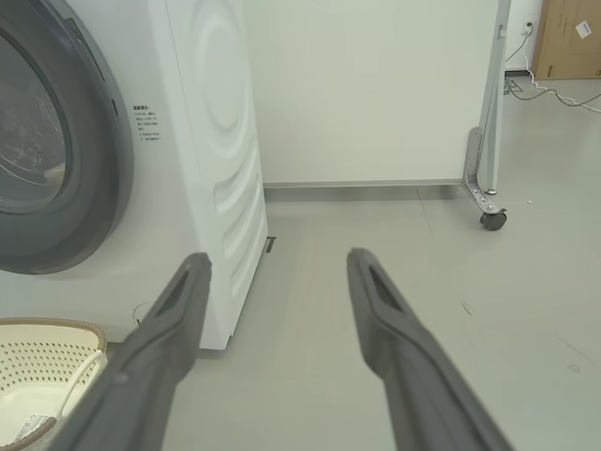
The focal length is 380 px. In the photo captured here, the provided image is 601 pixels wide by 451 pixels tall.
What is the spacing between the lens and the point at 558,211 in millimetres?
1136

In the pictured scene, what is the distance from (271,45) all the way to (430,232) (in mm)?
675

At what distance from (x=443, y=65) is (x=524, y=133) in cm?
97.4

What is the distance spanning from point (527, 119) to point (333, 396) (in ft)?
6.170

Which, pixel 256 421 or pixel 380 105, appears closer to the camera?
pixel 256 421

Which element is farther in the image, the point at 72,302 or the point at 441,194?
the point at 441,194

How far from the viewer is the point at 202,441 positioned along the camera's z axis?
1.903 ft

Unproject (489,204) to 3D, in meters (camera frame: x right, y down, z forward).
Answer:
(0.519, -0.059, 1.077)

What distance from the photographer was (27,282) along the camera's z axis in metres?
0.666

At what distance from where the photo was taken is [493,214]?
3.433ft

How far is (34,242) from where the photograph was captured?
0.567m

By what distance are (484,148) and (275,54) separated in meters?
0.669

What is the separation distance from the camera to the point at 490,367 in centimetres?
67.9

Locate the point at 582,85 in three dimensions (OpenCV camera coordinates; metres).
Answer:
(1.856, -0.922, 2.531)

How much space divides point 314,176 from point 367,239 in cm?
28.7

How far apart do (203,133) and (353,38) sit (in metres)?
0.636

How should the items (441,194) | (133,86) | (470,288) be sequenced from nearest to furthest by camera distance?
(133,86) < (470,288) < (441,194)

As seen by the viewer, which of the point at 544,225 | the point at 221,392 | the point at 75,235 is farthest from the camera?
the point at 544,225

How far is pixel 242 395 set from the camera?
648mm

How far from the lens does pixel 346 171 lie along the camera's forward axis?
1.203 meters

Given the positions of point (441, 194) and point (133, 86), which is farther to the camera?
point (441, 194)

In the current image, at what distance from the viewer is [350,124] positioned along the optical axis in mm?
1129

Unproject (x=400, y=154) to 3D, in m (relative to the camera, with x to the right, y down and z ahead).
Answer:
(0.300, -0.214, 1.166)
